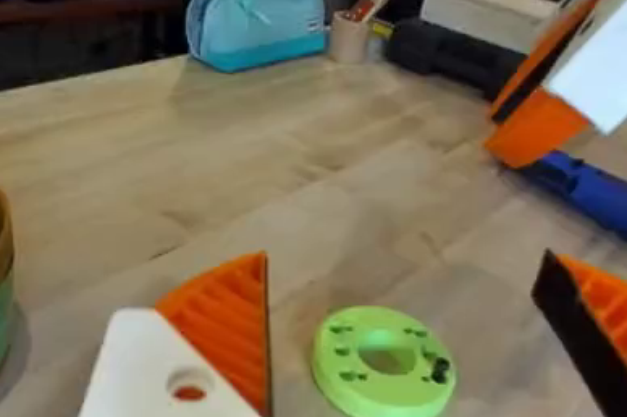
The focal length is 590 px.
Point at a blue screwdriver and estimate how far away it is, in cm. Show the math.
Pixel: (608, 202)
Endpoints: (601, 226), (624, 180)
Apparent size = sqrt((624 - 601)**2 + (226 - 180)**2) = 51 px
Actual size ~ 4.9 cm
Depth = focal length * actual size / apparent size = 590 * 4.9 / 51 = 56.7 cm
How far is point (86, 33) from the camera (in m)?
2.782
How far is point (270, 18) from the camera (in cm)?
77.8
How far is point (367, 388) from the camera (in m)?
0.344
